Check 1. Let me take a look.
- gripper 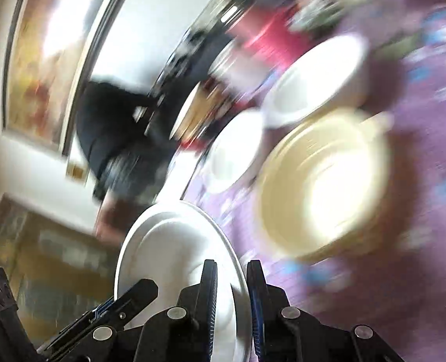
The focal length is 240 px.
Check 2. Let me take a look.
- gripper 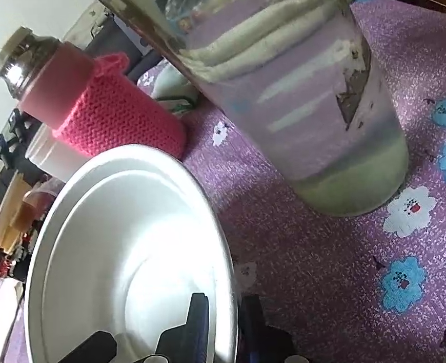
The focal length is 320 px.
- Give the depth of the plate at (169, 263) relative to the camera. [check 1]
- Maybe 172 mm.
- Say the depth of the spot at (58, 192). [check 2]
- I'd estimate 377 mm.
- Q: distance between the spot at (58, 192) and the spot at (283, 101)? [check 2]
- Approximately 369 mm.
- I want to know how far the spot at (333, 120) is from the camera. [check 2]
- The depth is 100 mm.
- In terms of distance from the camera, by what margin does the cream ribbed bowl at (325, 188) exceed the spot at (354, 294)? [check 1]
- Around 80 mm deeper.
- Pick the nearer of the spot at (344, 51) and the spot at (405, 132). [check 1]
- That's the spot at (405, 132).
